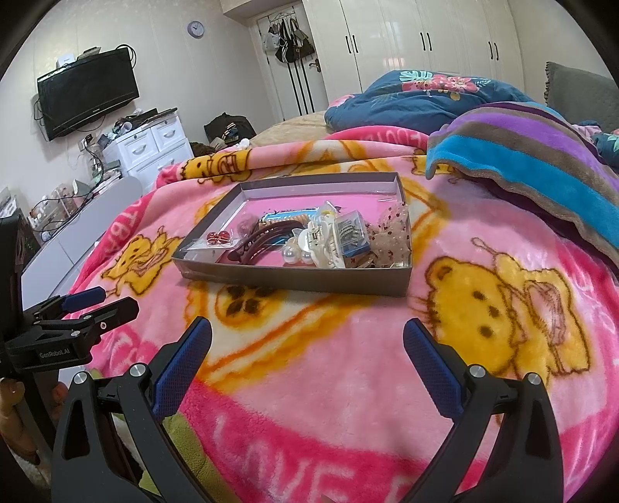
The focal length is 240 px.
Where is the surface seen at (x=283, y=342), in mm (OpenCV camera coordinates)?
(-22, 81, 209)

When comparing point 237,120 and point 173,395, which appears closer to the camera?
point 173,395

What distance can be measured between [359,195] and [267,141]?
2.420 feet

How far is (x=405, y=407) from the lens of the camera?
138 millimetres

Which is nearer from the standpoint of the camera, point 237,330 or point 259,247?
point 237,330

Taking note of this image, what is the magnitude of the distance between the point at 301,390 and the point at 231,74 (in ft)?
10.151

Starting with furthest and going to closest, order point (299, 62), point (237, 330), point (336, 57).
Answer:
point (299, 62) → point (336, 57) → point (237, 330)

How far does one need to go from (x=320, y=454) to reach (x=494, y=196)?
0.423 m

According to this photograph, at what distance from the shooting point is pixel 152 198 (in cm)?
48.4

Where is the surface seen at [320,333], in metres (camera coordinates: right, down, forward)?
(0.012, 0.072, 0.210)

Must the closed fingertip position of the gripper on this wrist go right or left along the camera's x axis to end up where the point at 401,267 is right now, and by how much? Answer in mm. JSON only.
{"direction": "right", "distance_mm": 84}

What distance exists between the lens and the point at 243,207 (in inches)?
17.45

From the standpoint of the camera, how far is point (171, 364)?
2.81 inches

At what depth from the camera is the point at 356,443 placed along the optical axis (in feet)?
0.410

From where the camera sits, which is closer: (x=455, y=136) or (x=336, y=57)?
(x=455, y=136)

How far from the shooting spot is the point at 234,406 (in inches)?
6.46

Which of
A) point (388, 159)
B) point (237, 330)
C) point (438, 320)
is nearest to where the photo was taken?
point (438, 320)

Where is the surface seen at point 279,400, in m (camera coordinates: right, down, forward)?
(-0.023, 0.117, 0.165)

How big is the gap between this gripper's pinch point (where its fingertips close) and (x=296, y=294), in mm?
125

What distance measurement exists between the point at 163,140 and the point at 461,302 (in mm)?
1731

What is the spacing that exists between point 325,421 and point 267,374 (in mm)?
67

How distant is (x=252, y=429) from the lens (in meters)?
0.148

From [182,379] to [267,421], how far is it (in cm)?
11.3

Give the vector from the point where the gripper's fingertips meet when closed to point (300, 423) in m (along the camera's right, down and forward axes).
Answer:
(-0.006, 0.091, 0.017)

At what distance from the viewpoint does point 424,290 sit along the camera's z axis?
22.6 cm

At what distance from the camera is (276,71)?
2.589 metres

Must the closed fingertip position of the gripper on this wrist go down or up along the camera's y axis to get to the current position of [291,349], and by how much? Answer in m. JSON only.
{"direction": "down", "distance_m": 0.048}
